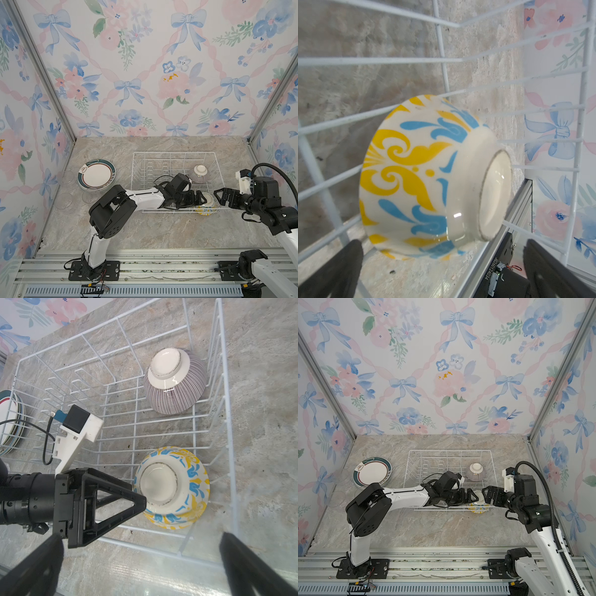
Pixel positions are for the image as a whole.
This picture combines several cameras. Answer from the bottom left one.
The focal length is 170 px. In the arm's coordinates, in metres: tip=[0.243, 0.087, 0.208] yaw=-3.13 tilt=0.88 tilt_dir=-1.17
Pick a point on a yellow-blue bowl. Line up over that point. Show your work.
Yellow-blue bowl: at (171, 486)
Going straight down, the gripper lands at: (185, 522)
Error right in the picture ≈ -0.010 m
Error up in the picture ≈ 0.040 m
Picture right, in the arm's axes = (cos(yaw), sin(yaw)) = (cos(-3.13), sin(-3.13)) = (-1.000, -0.012)
Picture up, in the arm's axes = (-sin(yaw), cos(yaw)) = (0.012, -1.000)
Move = error right × picture right + error up × picture up = -0.010 × (-1.000, -0.012) + 0.040 × (0.012, -1.000) = (0.010, -0.040) m
Goal = tip + move = (0.243, 0.087) + (0.010, -0.040) = (0.253, 0.047) m
Distance to move = √(0.010² + (-0.040)²) = 0.041 m
Lined up before moving (within 0.02 m)? 0.041 ≥ 0.02, so no
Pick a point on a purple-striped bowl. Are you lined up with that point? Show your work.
Purple-striped bowl: at (173, 380)
Going straight down, the gripper lands at: (185, 522)
Error right in the picture ≈ 0.002 m
Error up in the picture ≈ 0.192 m
Picture right, in the arm's axes = (cos(yaw), sin(yaw)) = (cos(-3.13), sin(-3.13)) = (-1.000, -0.012)
Picture up, in the arm's axes = (-sin(yaw), cos(yaw)) = (0.012, -1.000)
Move = error right × picture right + error up × picture up = 0.002 × (-1.000, -0.012) + 0.192 × (0.012, -1.000) = (0.000, -0.192) m
Goal = tip + move = (0.243, 0.087) + (0.000, -0.192) = (0.243, -0.105) m
Distance to move = √(0.000² + (-0.192)²) = 0.192 m
Lined up (within 0.02 m)? 0.192 ≥ 0.02, so no
